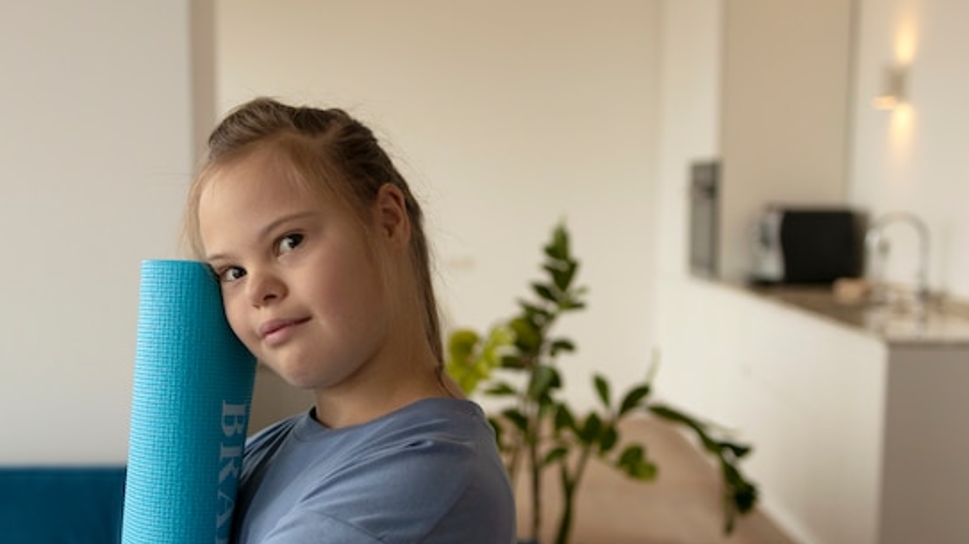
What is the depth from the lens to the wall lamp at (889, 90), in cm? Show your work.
Edges: (891, 65), (891, 109)
Real span across the view ≈ 18.7 cm
Span in pixels = 109 − 65 = 44 px
Focal length ≈ 1290 px
Depth = focal length × real span / span in pixels = 1290 × 18.7 / 44 = 548.2 cm
